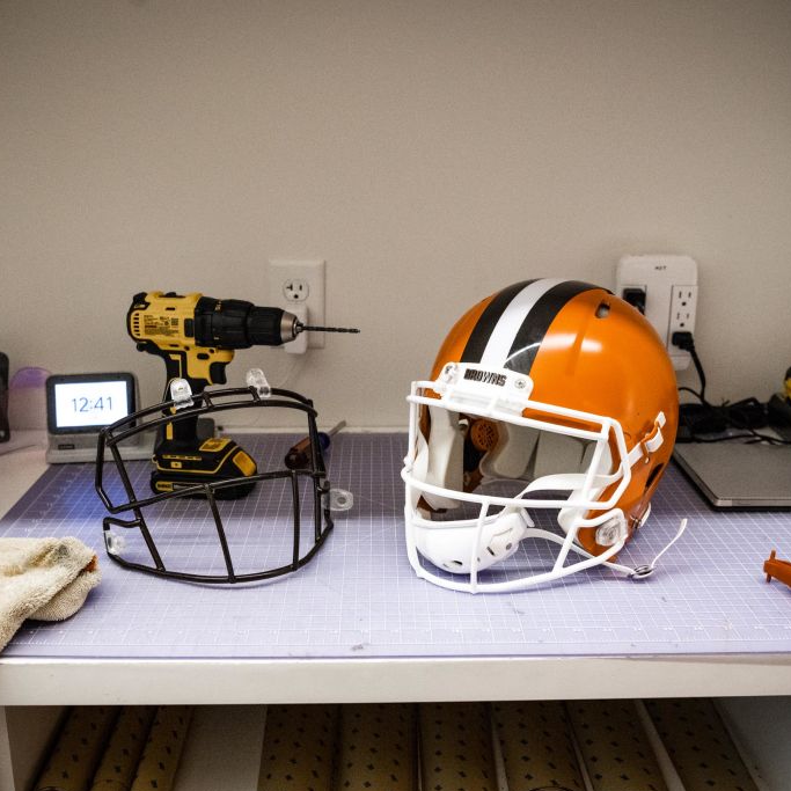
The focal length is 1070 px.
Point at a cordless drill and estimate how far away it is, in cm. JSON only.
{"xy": [205, 364], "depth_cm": 115.8}
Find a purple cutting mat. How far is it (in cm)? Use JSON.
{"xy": [442, 619], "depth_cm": 90.2}
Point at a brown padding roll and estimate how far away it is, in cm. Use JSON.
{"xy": [704, 754], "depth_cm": 104.1}
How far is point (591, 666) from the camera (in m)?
0.854
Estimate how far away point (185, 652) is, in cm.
85.6
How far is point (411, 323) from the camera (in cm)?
136.5
